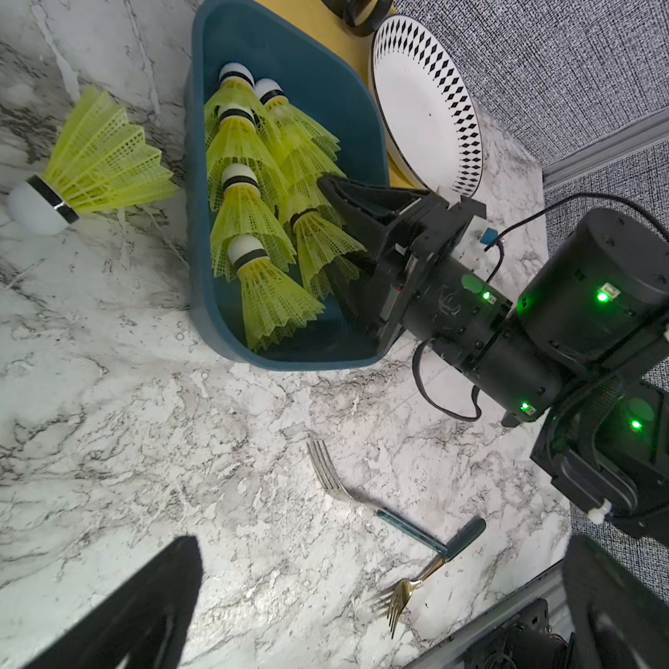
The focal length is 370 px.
How far do the fingertips need to slide left or right to match up with the shuttlecocks at pixel <251, 191>?
Answer:
About 3.5 inches to the left, I think.
which way in the cam pic up or down so the jaws face the shuttlecocks at pixel <251, 191>
Answer:
Camera frame says up.
how far up or down should you move the gripper, in its own frame, to line up on the storage box at pixel <281, 63>?
Answer:
Move 5.5 inches up.
fingertips to the shuttlecocks at pixel <251, 191>, forward component along the approach axis only?
Answer:
Close to 8.7 inches.
